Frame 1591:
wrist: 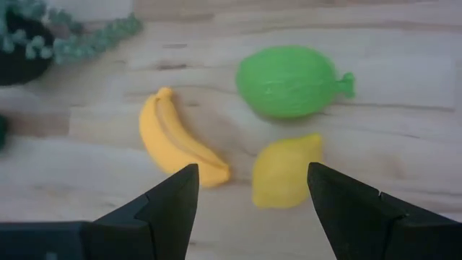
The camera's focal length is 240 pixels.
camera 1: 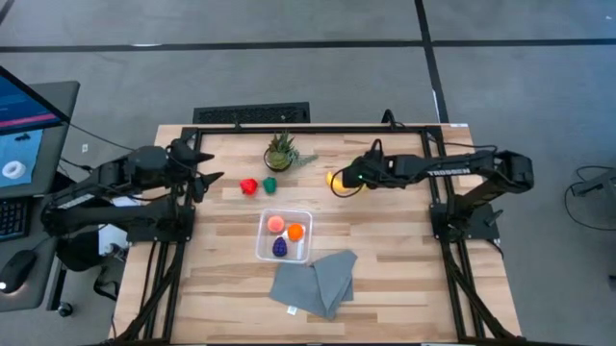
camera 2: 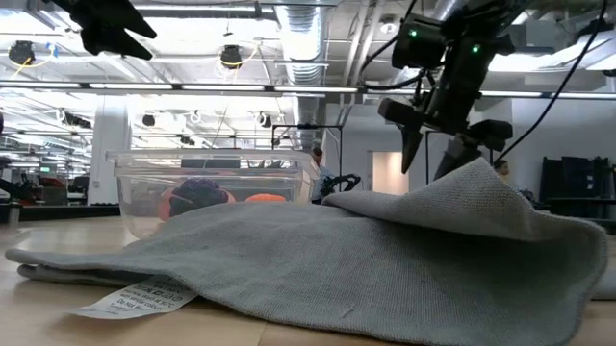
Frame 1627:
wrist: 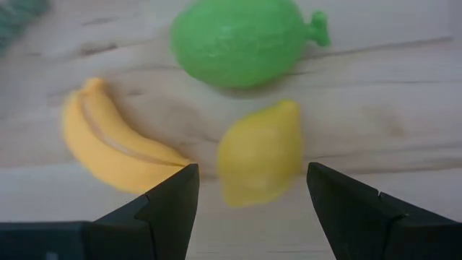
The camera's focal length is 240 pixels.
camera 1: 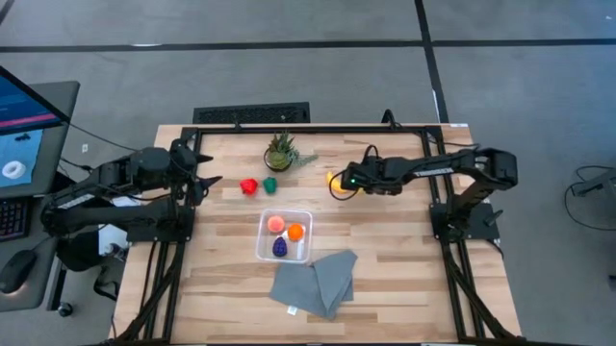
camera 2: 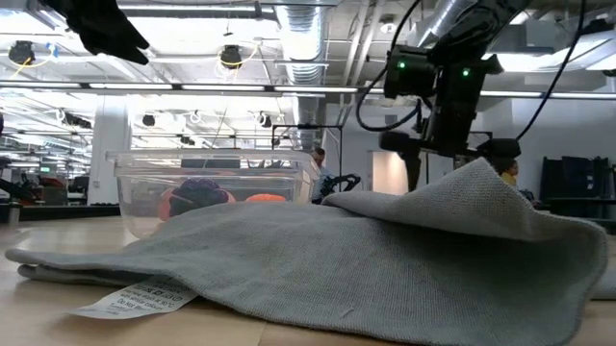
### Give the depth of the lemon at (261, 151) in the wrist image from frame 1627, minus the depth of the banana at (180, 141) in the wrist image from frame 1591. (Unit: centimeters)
-6.9 cm.

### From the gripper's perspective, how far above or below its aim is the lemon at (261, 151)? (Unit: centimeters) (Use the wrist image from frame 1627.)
Up: 0.9 cm.

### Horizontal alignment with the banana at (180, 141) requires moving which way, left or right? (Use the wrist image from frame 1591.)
Left.

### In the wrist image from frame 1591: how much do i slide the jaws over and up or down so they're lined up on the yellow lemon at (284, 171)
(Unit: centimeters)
Right: 2.2 cm; down: 2.0 cm.

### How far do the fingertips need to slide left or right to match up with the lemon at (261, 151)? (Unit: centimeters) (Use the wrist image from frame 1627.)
Right: 0.3 cm.

